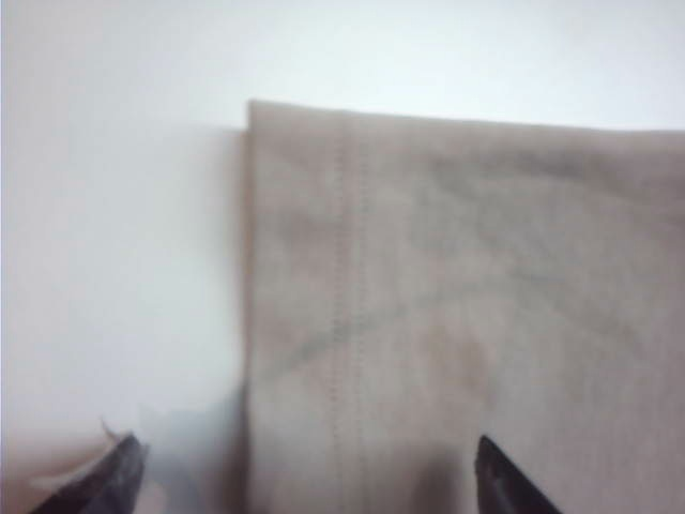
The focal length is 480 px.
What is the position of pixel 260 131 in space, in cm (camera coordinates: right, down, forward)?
(-2.3, -3.2, 12.4)

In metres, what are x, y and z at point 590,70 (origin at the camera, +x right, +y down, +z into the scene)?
(0.068, -0.054, 0.139)

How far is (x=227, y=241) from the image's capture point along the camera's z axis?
0.397ft

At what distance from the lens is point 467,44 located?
13.4 centimetres

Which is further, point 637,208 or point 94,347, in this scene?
point 637,208

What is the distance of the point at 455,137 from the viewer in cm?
13.2

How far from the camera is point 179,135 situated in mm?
120

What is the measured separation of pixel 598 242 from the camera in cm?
13.8

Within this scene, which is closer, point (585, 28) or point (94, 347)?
point (94, 347)

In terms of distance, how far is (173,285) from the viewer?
0.12m

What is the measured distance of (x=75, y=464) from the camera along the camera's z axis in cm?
11.4

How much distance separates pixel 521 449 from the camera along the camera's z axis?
0.13 meters

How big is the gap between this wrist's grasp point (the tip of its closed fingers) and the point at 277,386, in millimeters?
29

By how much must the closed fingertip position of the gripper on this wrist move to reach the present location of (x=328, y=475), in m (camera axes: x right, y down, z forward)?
(0.003, 0.017, 0.028)

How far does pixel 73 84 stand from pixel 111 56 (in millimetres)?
11

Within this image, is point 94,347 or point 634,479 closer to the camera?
point 94,347

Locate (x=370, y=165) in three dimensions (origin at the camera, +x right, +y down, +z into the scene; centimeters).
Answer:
(0.5, -2.5, 12.8)

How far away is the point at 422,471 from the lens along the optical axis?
12.7 cm

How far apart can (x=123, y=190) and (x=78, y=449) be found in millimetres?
62

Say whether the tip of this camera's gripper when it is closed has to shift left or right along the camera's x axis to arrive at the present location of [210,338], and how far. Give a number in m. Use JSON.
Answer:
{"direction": "left", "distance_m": 0.025}

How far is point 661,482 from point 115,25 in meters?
0.19

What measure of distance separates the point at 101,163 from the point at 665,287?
0.509 ft

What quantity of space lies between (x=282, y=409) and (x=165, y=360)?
0.03m

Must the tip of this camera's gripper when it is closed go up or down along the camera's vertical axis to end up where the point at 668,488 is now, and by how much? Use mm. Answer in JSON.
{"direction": "down", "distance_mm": 28}

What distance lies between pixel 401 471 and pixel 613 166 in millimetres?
103
